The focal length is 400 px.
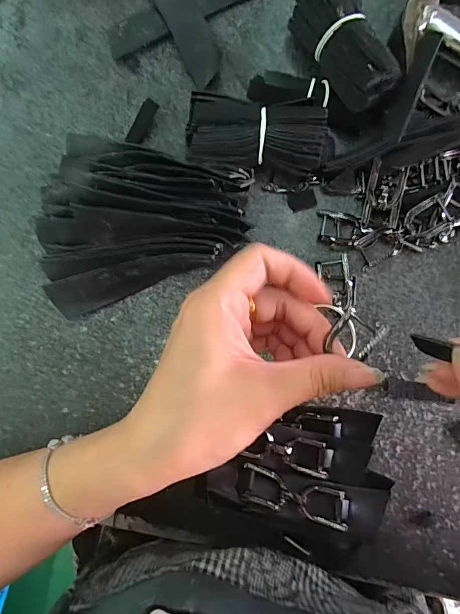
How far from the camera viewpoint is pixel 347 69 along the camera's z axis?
254mm

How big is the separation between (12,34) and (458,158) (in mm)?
337

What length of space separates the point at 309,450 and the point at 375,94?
23.2 centimetres

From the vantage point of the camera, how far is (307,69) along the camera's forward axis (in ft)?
0.94

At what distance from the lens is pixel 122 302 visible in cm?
28.6

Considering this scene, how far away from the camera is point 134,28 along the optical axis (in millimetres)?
291

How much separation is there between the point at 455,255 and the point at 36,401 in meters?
0.31

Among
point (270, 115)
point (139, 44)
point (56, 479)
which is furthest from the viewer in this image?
point (139, 44)

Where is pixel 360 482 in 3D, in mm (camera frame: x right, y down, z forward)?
(84, 113, 255)

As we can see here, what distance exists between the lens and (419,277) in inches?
10.98

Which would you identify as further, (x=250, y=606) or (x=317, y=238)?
(x=317, y=238)

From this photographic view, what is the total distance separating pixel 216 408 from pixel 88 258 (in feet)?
0.50

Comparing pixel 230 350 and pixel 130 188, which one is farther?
pixel 130 188

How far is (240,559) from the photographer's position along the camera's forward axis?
0.784 feet

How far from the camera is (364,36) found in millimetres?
241

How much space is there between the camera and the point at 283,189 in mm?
285

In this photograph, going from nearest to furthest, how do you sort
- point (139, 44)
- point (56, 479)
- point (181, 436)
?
point (181, 436) → point (56, 479) → point (139, 44)

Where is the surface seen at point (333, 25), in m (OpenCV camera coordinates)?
(0.066, -0.178, 0.252)

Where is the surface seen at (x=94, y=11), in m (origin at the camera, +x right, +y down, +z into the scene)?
(-0.101, -0.220, 0.296)

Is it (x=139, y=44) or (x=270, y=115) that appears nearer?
(x=270, y=115)

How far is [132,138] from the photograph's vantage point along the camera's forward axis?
0.29 m

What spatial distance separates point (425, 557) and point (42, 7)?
0.48 meters

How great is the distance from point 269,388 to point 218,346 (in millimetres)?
30
